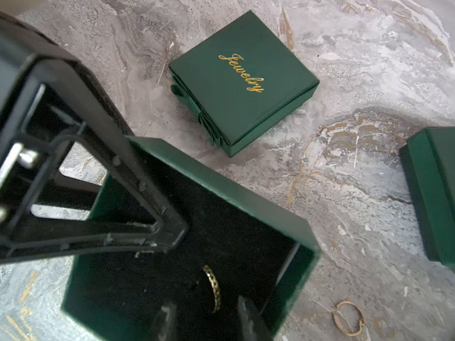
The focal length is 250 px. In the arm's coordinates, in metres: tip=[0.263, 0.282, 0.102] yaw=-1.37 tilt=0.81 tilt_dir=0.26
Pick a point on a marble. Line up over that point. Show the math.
Marble: pixel (430, 41)
Where the gripper would land: (219, 292)
Gap right in the image ≈ 0.201 m
Gap up in the image ≈ 0.206 m
Image right, in the arm's axes = (cos(yaw), sin(yaw)) = (cos(-1.37), sin(-1.37)) = (0.199, -0.980)
Image up, in the arm's axes = (-sin(yaw), cos(yaw)) = (0.980, 0.199)
Move = gap right · image right + gap up · image up = 0.201 · (0.199, -0.980) + 0.206 · (0.980, 0.199) = (0.242, -0.156) m
New position = tip + move = (0.263, 0.282) + (0.242, -0.156) = (0.505, 0.126) m
Length of the move = √(0.242² + (-0.156)²) = 0.288 m
Already lined up (within 0.02 m)? 0.288 ≥ 0.02, so no
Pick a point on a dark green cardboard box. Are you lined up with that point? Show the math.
Dark green cardboard box: pixel (242, 80)
Where the gripper would land: (219, 292)
Gap right in the image ≈ 0.019 m
Gap up in the image ≈ 0.144 m
Image right, in the arm's axes = (cos(yaw), sin(yaw)) = (cos(-1.37), sin(-1.37)) = (0.199, -0.980)
Image up, in the arm's axes = (-sin(yaw), cos(yaw)) = (0.980, 0.199)
Move = gap right · image right + gap up · image up = 0.019 · (0.199, -0.980) + 0.144 · (0.980, 0.199) = (0.145, 0.010) m
New position = tip + move = (0.263, 0.282) + (0.145, 0.010) = (0.408, 0.292) m
Length of the move = √(0.145² + 0.010²) = 0.145 m
Lined up (within 0.02 m)? 0.145 ≥ 0.02, so no
